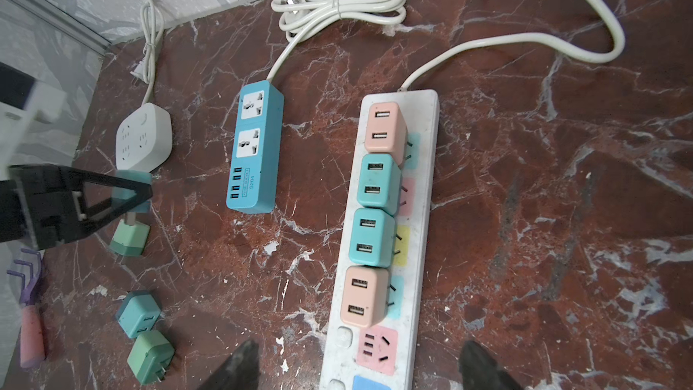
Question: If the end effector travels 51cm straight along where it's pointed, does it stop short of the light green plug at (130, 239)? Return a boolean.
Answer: False

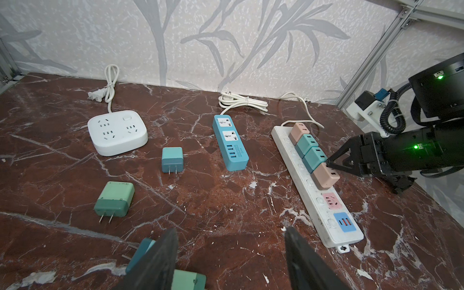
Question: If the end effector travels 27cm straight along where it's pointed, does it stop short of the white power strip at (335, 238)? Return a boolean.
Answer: False

